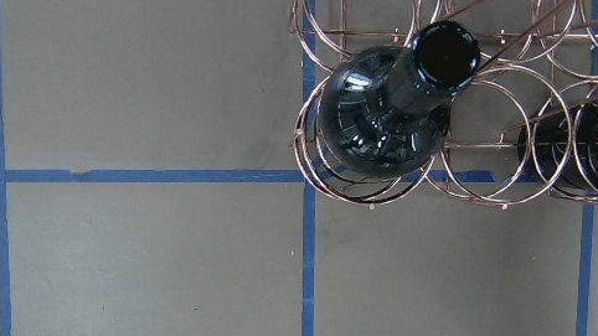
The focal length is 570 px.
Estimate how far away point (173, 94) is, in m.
0.450
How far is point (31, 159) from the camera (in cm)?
44.7
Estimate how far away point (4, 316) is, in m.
0.458
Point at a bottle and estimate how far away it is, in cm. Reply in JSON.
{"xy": [386, 99], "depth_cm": 26.7}
